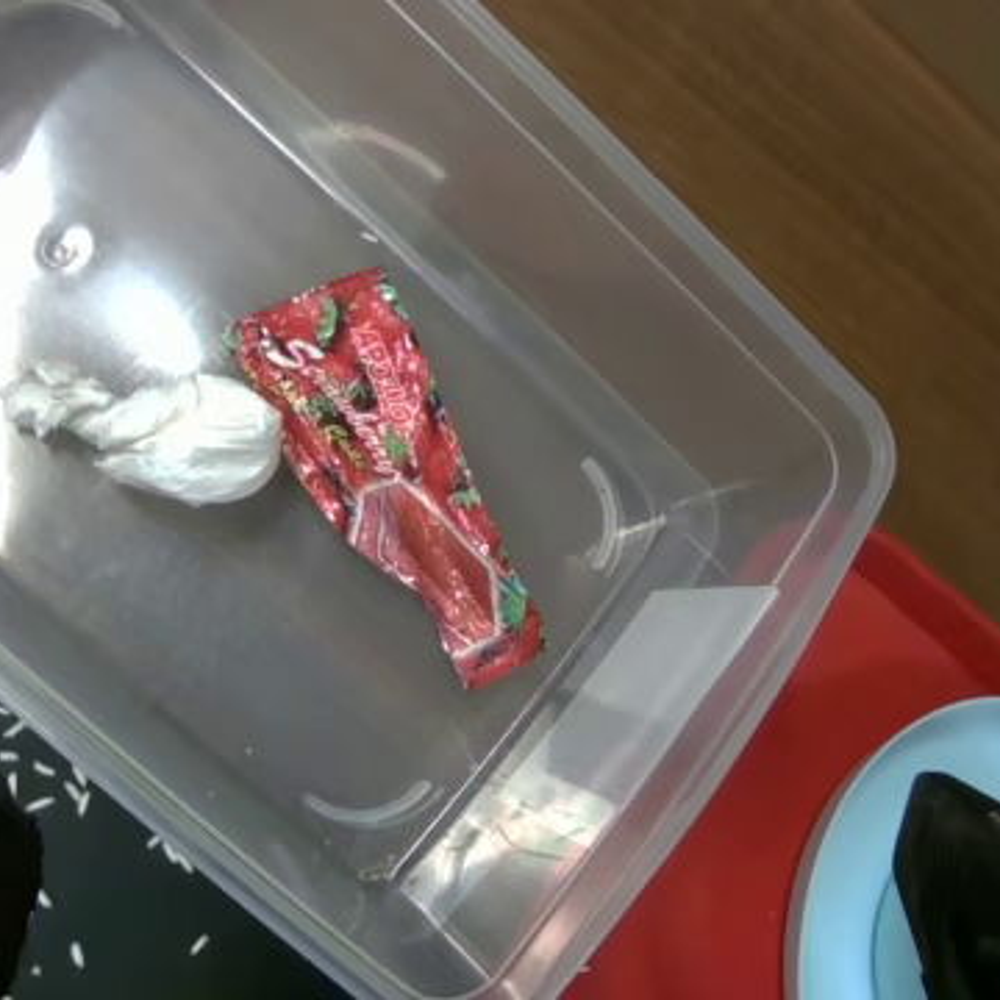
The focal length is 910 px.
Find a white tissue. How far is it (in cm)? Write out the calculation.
Position in the image: (184, 434)
Edges: (15, 424), (278, 446)
Size in the image = √((278 - 15)² + (446 - 424)²) = 264 px
Real size ≈ 7.8 cm
Depth = focal length × real size / size in the image = 910 × 7.8 / 264 = 26.9 cm
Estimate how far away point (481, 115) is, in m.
0.245
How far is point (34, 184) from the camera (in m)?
0.285
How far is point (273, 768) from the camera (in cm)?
26.8
